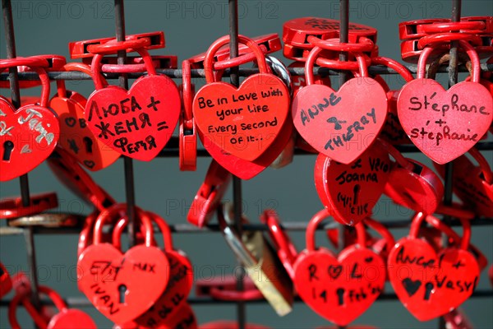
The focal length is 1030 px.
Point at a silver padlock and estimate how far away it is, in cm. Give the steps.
Position in the image: (259, 262)
Opposite edges: (220, 206), (292, 309)
Apparent size = sqrt((292 - 220)^2 + (309 - 206)^2) = 126 px
Real size: about 7.9 cm
Depth = focal length * real size / apparent size = 1030 * 7.9 / 126 = 64.6 cm
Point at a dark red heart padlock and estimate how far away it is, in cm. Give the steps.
Position in the image: (241, 108)
Opposite edges: (239, 37), (247, 160)
Apparent size = sqrt((247 - 239)^2 + (160 - 37)^2) = 123 px
Real size: about 6.9 cm
Depth = focal length * real size / apparent size = 1030 * 6.9 / 123 = 57.8 cm
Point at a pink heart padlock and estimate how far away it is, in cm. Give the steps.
Position in the image: (444, 111)
Opposite edges: (428, 155), (471, 45)
Apparent size = sqrt((471 - 428)^2 + (155 - 45)^2) = 118 px
Real size: about 6.5 cm
Depth = focal length * real size / apparent size = 1030 * 6.5 / 118 = 56.7 cm
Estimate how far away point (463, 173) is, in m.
0.632
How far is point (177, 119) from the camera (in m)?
0.580
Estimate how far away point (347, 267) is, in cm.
64.4
